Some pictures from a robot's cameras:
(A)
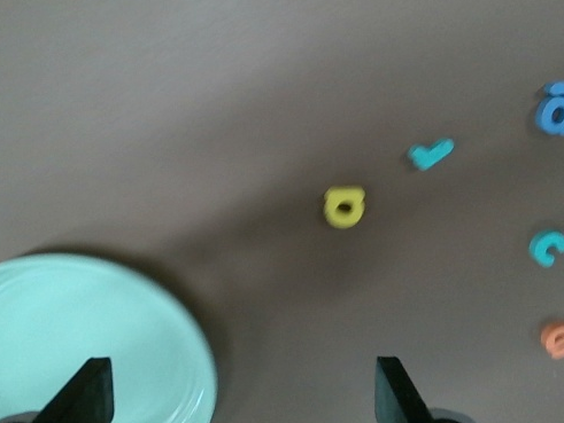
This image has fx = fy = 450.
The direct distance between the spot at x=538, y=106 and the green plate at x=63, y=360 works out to 15 inches.
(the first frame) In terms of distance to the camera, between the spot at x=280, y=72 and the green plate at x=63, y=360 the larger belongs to the green plate at x=63, y=360.
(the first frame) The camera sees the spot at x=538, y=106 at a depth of 12 inches.
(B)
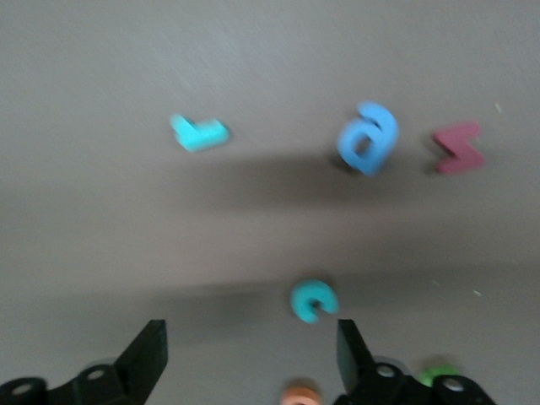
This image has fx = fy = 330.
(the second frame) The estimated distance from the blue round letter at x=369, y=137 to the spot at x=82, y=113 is 6 inches.
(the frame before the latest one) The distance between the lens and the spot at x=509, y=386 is 14 inches.
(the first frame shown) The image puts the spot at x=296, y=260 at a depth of 12 inches.
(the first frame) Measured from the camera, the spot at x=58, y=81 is 10 inches away.
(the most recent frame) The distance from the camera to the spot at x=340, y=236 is 7 inches.
